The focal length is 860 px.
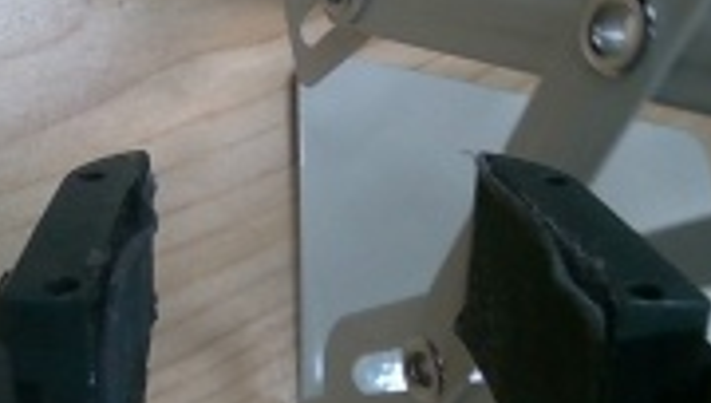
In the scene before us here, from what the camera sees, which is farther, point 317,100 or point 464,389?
point 317,100

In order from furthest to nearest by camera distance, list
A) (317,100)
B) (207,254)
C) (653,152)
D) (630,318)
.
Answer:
(653,152)
(317,100)
(207,254)
(630,318)

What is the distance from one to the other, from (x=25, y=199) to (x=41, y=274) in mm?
88

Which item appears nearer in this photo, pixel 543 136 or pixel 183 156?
pixel 543 136

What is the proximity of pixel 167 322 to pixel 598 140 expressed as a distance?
95mm

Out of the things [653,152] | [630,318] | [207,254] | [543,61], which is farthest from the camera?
[653,152]

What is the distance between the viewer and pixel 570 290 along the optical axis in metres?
0.081

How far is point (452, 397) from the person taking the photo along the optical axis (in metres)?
0.129

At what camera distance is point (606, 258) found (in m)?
0.081

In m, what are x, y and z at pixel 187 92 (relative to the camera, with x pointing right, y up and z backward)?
(-0.036, 0.023, -0.179)

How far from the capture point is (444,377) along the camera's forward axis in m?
0.128

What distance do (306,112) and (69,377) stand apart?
0.420 ft

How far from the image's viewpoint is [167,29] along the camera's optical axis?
180mm

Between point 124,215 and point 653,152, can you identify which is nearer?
point 124,215

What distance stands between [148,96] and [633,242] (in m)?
0.115

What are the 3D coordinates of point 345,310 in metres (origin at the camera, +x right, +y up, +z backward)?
(-0.003, -0.023, -0.187)

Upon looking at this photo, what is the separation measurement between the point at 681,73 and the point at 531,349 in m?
0.033

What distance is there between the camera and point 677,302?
7.5 centimetres

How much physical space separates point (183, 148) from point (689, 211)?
6.12 inches

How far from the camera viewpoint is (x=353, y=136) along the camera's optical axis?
20.0cm

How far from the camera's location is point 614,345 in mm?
74

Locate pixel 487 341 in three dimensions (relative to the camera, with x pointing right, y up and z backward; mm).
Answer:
(14, -16, -100)

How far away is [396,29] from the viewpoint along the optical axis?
0.149 meters
